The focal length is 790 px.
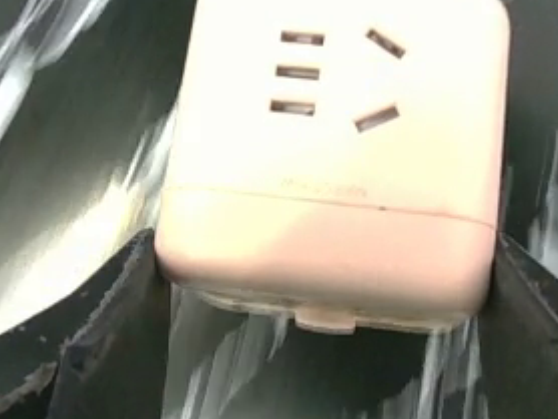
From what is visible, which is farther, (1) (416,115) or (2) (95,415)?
(1) (416,115)

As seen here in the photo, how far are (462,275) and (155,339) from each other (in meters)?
0.05

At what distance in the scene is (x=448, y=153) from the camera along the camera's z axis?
126 mm

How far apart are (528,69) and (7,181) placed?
0.14 metres

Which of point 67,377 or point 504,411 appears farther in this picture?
point 504,411

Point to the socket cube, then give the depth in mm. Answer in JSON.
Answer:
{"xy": [340, 133], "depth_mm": 127}

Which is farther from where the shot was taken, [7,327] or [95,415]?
[7,327]

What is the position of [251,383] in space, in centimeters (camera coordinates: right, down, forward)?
(-0.7, 4.5, 20.7)

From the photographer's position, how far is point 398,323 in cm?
13.8

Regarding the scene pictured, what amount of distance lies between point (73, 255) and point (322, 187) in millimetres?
107

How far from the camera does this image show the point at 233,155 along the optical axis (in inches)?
5.03

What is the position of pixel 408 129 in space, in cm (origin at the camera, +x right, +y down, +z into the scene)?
(2.1, -1.3, 12.7)

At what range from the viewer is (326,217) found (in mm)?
124

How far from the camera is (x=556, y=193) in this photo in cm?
20.2

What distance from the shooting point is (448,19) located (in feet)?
0.43

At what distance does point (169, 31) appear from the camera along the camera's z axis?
0.698 feet

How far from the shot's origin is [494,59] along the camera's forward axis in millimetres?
131

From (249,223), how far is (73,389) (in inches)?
1.77
